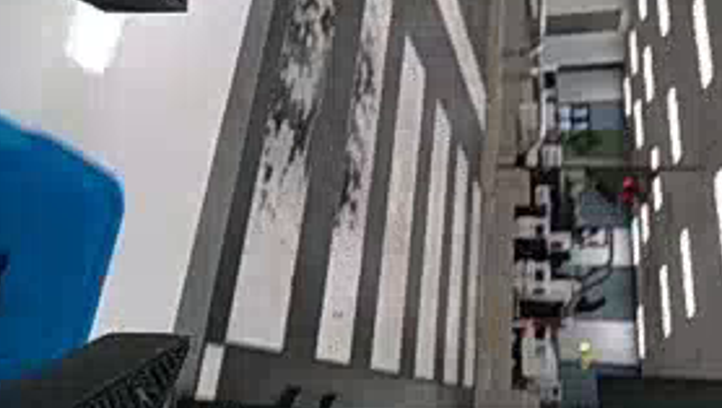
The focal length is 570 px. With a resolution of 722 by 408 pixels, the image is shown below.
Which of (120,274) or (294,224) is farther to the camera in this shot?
(294,224)

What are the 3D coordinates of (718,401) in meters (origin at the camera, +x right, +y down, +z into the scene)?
(0.849, 0.470, 1.315)

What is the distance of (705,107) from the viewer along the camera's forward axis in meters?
5.664

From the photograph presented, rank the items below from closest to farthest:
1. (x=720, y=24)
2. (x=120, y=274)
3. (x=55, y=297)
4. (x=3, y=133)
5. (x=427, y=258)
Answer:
(x=3, y=133), (x=55, y=297), (x=120, y=274), (x=427, y=258), (x=720, y=24)

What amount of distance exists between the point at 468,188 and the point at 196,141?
5571 mm

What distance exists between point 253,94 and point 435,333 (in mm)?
3074

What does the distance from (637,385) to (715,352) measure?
486.5cm

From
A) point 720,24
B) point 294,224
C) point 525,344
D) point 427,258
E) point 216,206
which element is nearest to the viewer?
point 216,206

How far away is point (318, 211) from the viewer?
262.6 centimetres

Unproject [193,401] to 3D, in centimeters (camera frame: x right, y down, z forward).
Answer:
(-48.9, 57.8, 171.7)

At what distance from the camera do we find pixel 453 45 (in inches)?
209.96

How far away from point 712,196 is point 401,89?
3710mm

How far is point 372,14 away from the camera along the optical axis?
3.291 metres

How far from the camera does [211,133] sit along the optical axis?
621 mm

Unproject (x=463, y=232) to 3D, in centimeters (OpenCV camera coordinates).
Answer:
(104.1, 28.5, 569.2)

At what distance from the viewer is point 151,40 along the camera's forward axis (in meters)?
0.533

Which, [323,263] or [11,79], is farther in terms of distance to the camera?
[323,263]

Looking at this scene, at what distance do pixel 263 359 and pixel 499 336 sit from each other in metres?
4.808

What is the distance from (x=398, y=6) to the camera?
3763 mm

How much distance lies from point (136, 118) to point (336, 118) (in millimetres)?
2323

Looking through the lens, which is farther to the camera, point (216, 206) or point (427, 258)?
point (427, 258)

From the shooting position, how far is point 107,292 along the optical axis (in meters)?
0.491

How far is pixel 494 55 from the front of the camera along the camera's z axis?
6.628m
